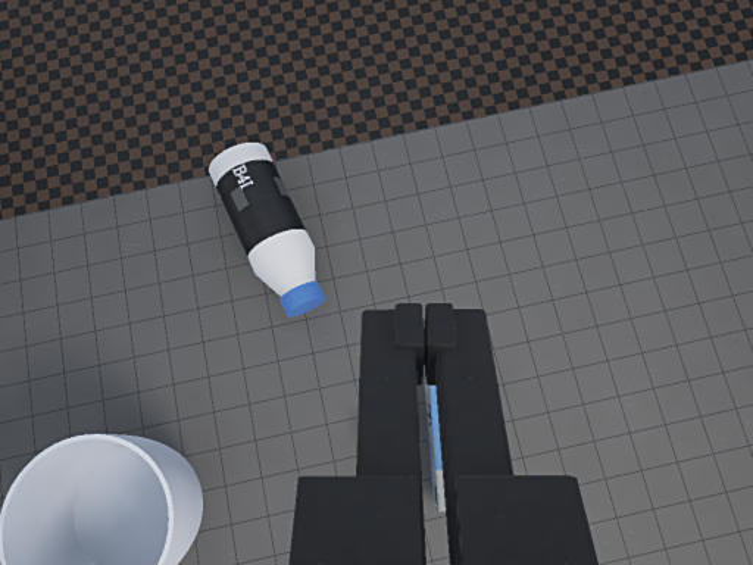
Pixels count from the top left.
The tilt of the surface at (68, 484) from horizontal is 83°.
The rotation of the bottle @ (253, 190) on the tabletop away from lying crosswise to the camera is 64°.
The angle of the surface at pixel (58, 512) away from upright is 7°.
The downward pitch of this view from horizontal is 77°.
